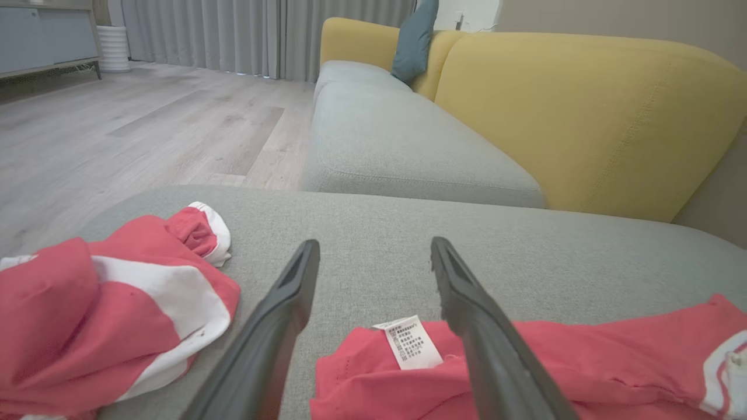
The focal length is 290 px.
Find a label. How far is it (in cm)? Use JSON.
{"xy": [412, 343], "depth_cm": 17.9}
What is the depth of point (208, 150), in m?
1.337
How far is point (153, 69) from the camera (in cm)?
274.0
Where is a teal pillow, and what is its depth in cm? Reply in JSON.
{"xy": [414, 40], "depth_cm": 164.1}
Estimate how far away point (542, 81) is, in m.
0.764
